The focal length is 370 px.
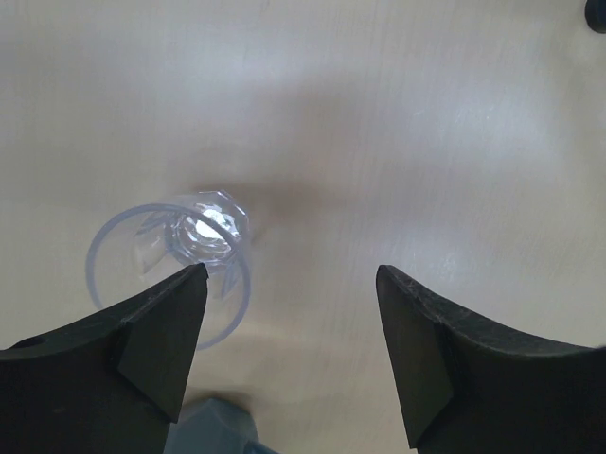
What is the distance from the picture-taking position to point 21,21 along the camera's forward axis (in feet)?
0.589

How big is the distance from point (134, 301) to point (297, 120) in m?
0.126

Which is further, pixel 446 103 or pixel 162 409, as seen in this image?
pixel 446 103

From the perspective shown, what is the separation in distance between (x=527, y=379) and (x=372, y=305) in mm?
180

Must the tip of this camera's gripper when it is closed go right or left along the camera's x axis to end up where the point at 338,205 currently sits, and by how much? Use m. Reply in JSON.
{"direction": "right", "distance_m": 0.024}

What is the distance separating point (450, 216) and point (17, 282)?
10.25 inches

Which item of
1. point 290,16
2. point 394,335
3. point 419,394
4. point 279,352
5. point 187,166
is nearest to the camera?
point 419,394

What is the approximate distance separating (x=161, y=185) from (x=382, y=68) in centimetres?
13.2

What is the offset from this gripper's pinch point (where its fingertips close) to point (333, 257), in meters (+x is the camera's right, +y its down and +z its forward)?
(0.022, -0.001, 0.068)

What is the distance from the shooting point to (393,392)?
248 millimetres

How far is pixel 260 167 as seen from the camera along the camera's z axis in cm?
20.1

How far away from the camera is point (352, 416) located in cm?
25.4

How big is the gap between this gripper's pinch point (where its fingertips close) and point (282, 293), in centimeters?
7.9

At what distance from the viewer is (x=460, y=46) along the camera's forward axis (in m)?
0.183

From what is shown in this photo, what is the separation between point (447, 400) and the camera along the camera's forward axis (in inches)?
3.08

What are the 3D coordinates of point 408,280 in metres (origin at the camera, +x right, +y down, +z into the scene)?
(0.034, 0.016, 0.121)

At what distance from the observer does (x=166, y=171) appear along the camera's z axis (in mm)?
202

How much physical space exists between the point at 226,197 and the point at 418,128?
0.110m

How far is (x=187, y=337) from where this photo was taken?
0.127m

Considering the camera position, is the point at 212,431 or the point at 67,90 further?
the point at 212,431

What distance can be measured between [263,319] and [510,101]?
0.185 metres

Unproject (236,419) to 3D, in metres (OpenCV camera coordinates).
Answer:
(-0.045, 0.121, 0.237)

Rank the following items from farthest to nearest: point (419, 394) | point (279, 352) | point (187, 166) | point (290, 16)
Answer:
point (279, 352)
point (187, 166)
point (290, 16)
point (419, 394)

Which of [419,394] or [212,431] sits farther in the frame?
[212,431]

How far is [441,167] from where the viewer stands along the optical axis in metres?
0.202

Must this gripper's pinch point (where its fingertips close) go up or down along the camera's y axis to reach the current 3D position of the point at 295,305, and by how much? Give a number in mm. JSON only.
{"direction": "down", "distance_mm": 29}

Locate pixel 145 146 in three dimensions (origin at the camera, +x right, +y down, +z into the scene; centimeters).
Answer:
(-8.6, -4.6, 19.7)
